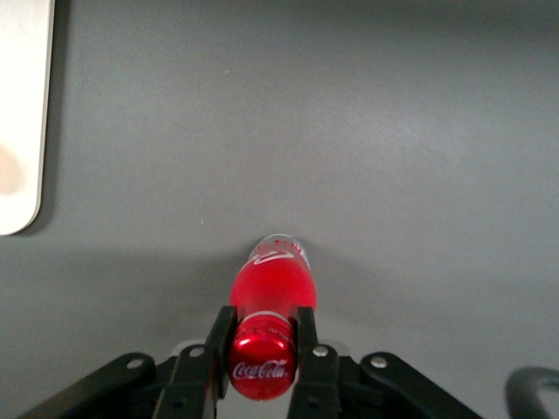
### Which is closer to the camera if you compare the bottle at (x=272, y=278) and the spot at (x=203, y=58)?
I'd say the bottle at (x=272, y=278).

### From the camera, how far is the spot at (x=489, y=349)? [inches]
13.1 in from the camera.

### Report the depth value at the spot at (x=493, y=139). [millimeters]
About 321 mm from the camera.

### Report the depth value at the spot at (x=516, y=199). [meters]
0.324 m.

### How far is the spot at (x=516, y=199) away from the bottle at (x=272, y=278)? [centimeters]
It comes to 28.1 cm.

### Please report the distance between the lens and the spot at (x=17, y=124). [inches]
12.3 in.

